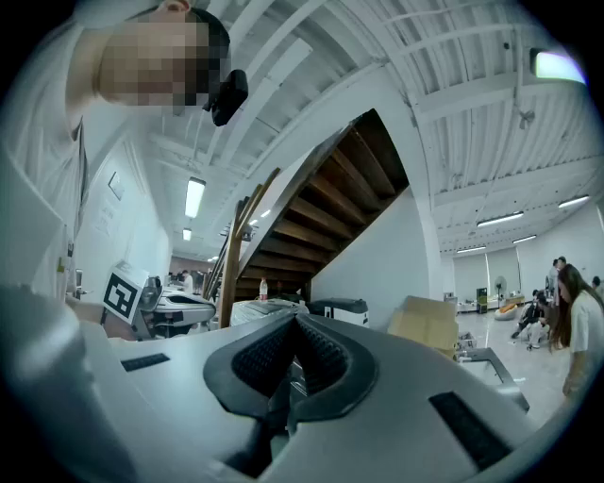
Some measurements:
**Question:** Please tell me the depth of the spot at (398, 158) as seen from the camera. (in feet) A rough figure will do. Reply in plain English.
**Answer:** It's roughly 4 ft from the lens.

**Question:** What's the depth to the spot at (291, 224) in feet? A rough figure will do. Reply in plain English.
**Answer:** Roughly 5 ft.

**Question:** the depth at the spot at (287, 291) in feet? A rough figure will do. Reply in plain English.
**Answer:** About 8 ft.

